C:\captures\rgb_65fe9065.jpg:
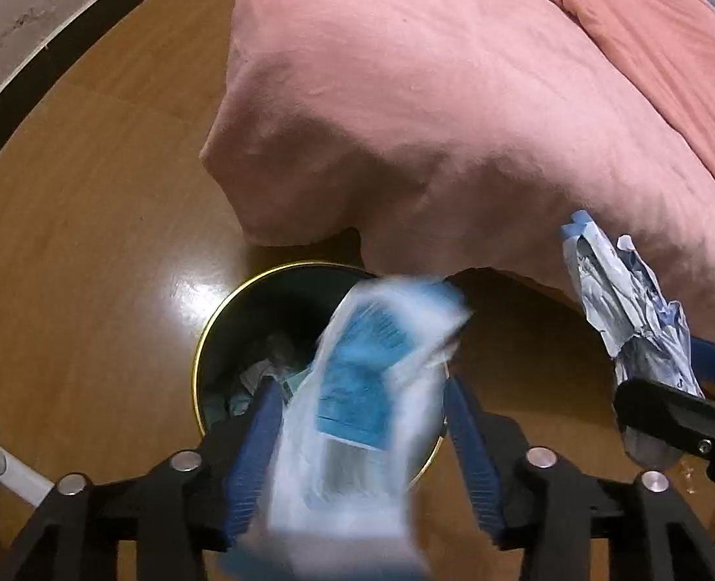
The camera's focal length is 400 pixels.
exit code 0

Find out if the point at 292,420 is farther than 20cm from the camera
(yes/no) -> no
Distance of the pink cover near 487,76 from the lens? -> The camera sees the pink cover near 487,76 at a depth of 26.5cm.
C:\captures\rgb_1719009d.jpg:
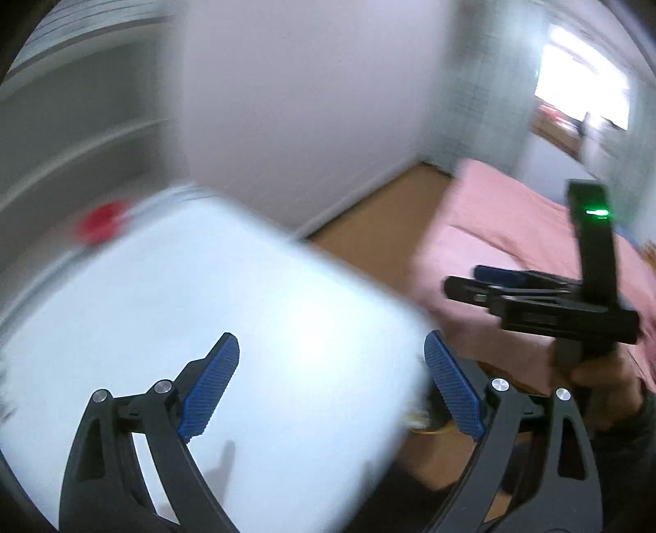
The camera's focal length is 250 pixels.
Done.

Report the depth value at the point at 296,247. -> The point at 296,247 is at a depth of 30.8cm.
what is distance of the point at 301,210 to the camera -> From the lens, the point at 301,210 is about 111.5cm away.
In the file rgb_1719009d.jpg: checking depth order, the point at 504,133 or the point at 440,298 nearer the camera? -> Between the point at 504,133 and the point at 440,298, the one that comes first in depth is the point at 440,298.
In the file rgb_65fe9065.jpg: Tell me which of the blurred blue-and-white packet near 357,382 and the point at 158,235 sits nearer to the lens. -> Looking at the blurred blue-and-white packet near 357,382 and the point at 158,235, what sits nearer the lens is the blurred blue-and-white packet near 357,382.
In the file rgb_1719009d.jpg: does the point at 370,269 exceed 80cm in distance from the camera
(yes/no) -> yes
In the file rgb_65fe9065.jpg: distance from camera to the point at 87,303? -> The point at 87,303 lies at roughly 49.9cm from the camera.
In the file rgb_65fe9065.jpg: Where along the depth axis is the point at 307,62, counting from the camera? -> The point at 307,62 is at a depth of 25.3cm.
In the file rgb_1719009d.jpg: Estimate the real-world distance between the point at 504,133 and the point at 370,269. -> Measured point to point, the point at 504,133 and the point at 370,269 are 214.7cm apart.
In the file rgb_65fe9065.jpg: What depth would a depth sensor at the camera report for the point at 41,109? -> The camera is separated from the point at 41,109 by 55.6cm.
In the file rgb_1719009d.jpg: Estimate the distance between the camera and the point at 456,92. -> The distance from the camera to the point at 456,92 is 186.3cm.
